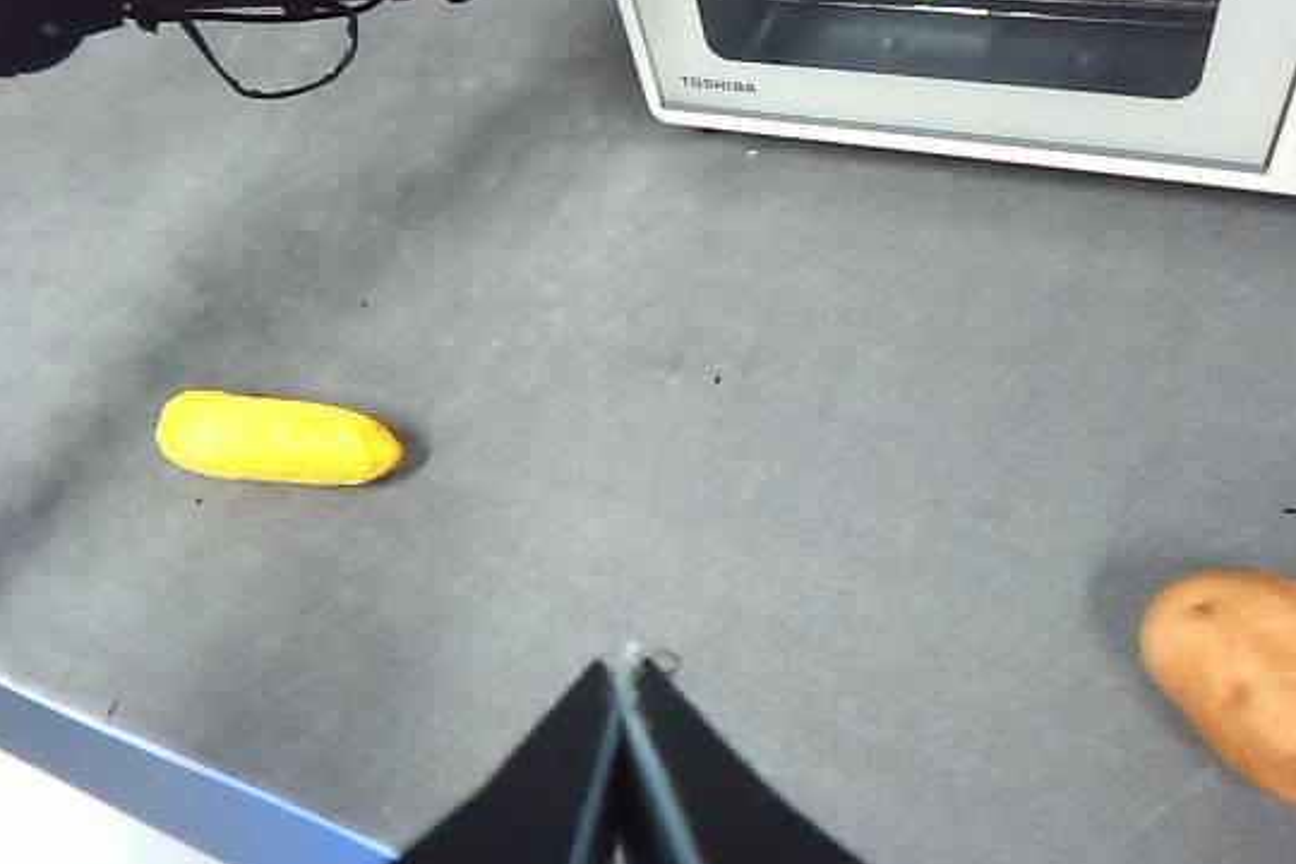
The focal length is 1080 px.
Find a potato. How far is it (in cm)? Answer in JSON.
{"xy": [1273, 682], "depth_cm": 35.7}
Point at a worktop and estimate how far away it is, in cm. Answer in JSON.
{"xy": [848, 459], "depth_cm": 49.5}
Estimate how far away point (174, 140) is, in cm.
72.4
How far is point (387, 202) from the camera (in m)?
0.65
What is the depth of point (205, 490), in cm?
57.6
